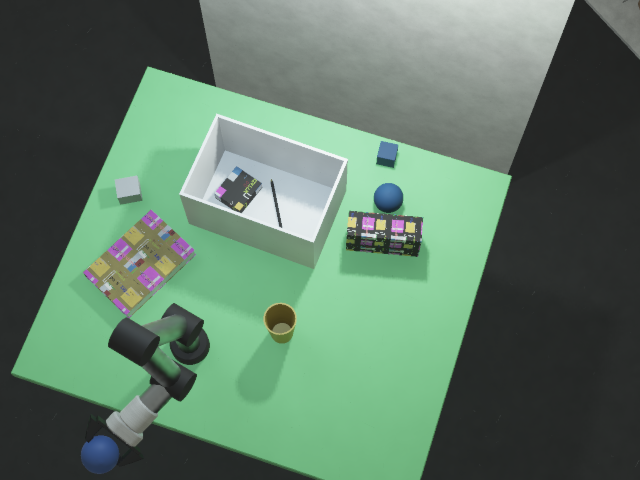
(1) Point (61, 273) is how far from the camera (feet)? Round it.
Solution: 8
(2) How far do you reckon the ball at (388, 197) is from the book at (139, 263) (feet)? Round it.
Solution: 2
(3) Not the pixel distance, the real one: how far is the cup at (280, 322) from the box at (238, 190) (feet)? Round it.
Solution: 1
